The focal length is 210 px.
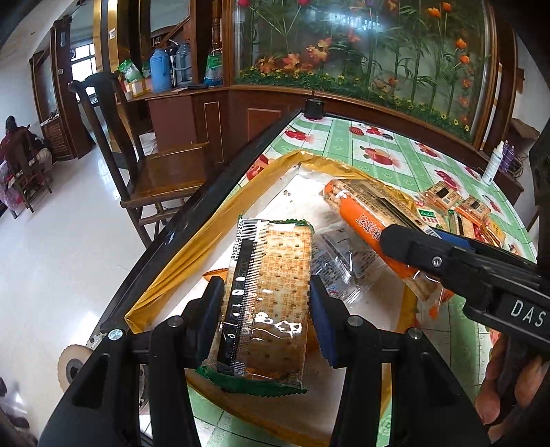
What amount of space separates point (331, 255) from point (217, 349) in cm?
12.7

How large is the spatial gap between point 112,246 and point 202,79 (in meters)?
1.300

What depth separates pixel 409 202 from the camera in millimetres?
230

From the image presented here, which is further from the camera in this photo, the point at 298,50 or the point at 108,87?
the point at 298,50

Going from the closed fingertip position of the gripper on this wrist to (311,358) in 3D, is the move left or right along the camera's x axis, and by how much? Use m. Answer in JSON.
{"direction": "right", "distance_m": 0.036}

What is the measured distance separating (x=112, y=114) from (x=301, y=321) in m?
0.931

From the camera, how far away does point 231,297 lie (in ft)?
0.342

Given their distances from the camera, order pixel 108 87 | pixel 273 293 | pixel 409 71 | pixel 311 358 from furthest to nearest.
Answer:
pixel 409 71, pixel 108 87, pixel 311 358, pixel 273 293

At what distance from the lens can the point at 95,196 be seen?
1.534 meters

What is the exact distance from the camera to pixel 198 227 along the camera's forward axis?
23.0 centimetres

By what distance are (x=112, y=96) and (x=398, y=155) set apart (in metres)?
1.026

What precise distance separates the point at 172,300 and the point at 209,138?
4.689ft

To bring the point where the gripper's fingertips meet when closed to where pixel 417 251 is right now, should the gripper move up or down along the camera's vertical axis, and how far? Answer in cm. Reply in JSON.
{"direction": "up", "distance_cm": 2.2}

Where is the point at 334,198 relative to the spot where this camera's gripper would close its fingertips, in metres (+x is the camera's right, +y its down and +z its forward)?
(0.051, -0.054, 0.015)

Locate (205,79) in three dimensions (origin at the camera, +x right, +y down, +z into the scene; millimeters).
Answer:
(-406, -1012, 1175)

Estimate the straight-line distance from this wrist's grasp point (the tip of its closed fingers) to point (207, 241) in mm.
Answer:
73

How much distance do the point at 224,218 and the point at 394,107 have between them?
135.0 centimetres

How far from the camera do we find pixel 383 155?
40.9 cm

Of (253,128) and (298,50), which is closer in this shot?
(298,50)

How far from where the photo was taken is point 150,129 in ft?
5.228

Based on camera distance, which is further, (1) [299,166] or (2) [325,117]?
(2) [325,117]

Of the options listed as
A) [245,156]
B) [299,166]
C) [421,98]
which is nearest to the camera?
[299,166]

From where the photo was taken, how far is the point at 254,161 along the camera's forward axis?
0.322 meters

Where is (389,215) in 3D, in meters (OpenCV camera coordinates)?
(0.082, -0.006, 0.121)

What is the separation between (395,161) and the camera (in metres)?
0.393

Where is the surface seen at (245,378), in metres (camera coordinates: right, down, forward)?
(-0.009, 0.072, 0.081)

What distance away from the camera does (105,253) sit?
1.102 meters
